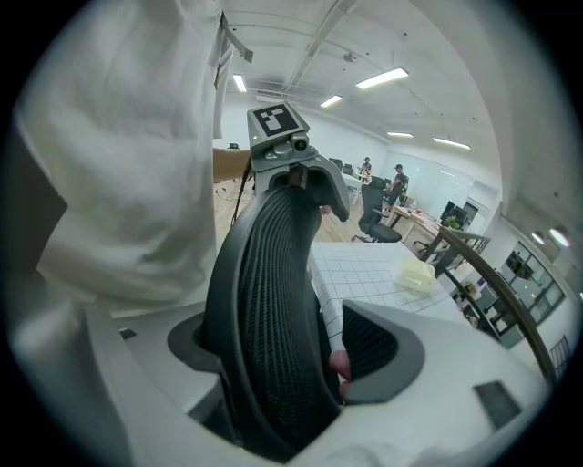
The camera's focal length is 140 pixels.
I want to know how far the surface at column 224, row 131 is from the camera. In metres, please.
4.10 meters
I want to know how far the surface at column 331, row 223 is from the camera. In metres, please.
2.64 meters
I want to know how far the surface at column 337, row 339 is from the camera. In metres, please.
0.37 meters
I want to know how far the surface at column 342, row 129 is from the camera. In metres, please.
4.56 meters
